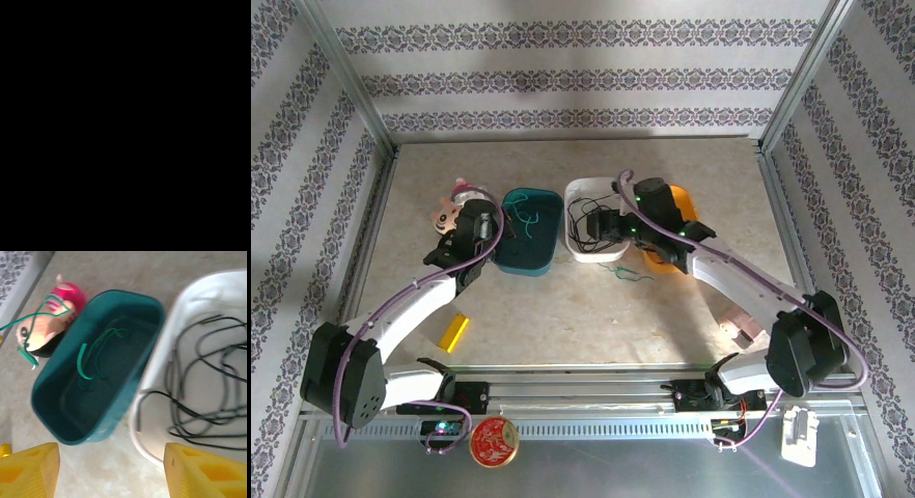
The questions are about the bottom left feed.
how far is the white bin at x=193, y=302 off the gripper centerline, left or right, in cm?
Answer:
Approximately 11.4 centimeters to the right.
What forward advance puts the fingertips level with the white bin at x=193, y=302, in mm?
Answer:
About 224 millimeters.
